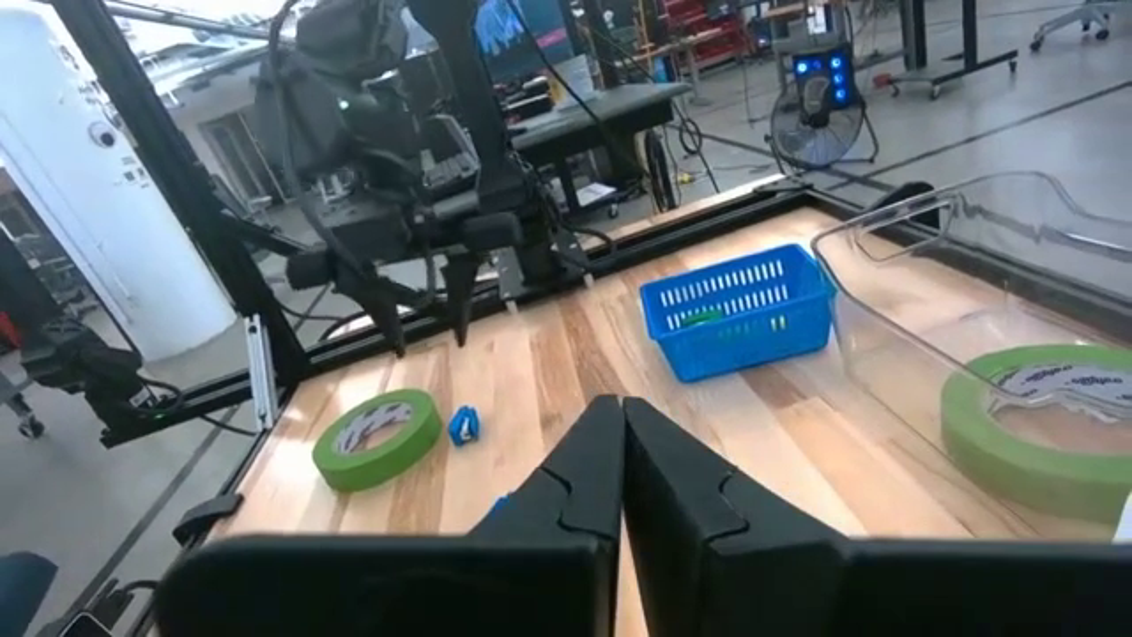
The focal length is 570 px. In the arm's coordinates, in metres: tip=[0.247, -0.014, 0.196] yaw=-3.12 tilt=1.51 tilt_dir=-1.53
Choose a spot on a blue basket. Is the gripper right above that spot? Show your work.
Blue basket: pixel (733, 317)
Going straight down, the gripper lands: below the picture
Offset right in the picture ≈ 0.080 m
Offset up in the picture ≈ 0.326 m
Picture right, in the arm's axes = (cos(yaw), sin(yaw)) = (cos(-3.12), sin(-3.12)) = (-1.000, -0.022)
Picture up, in the arm's axes = (-sin(yaw), cos(yaw)) = (0.022, -1.000)
Move = offset right × picture right + offset up × picture up = 0.080 × (-1.000, -0.022) + 0.326 × (0.022, -1.000) = (-0.073, -0.328) m
New position = tip + move = (0.247, -0.014) + (-0.073, -0.328) = (0.174, -0.342) m
Distance to move = √((-0.073)² + (-0.328)²) = 0.336 m
Lined up (within 0.02 m)? 0.336 ≥ 0.02, so no
